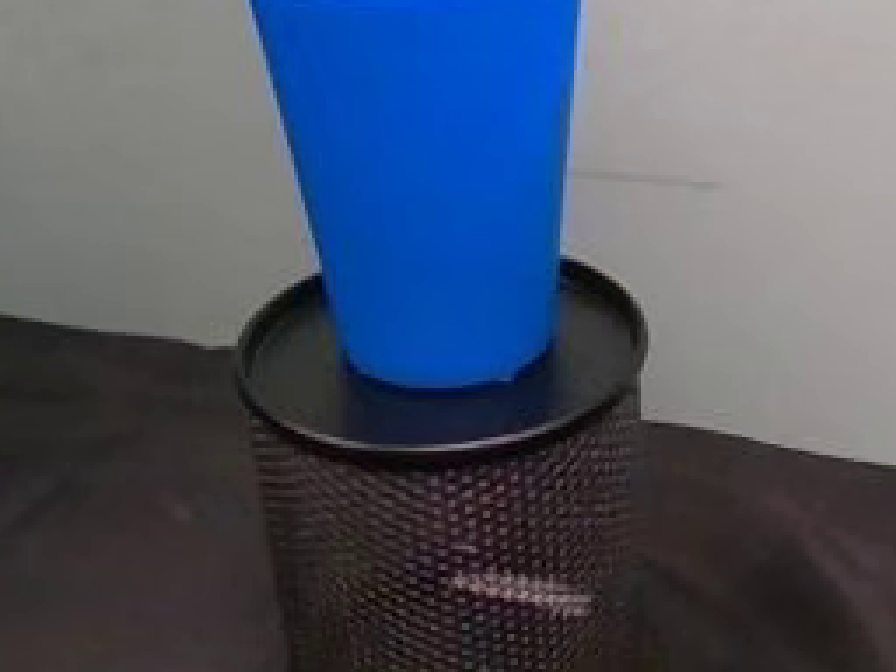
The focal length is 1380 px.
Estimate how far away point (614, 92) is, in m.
0.712
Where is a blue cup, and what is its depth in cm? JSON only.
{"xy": [414, 33], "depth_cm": 22.0}
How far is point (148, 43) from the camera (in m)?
0.780
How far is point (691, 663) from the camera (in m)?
0.332
